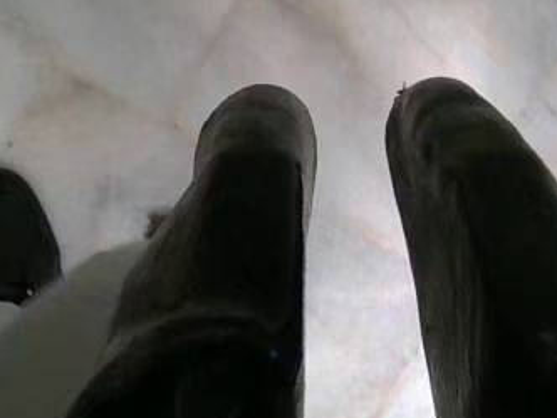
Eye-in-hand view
Along the camera's viewing axis, the surface at (539, 71) is 60 centimetres out.
The estimated depth of the surface at (151, 185) from the camera is 62 centimetres.
Along the camera's viewing axis, the surface at (354, 313) is 63 centimetres out.
The depth at the surface at (4, 140) is 62 centimetres.
The distance between the lens and the surface at (388, 363) is 63 centimetres.
From the lens, the surface at (101, 222) is about 63 centimetres away.
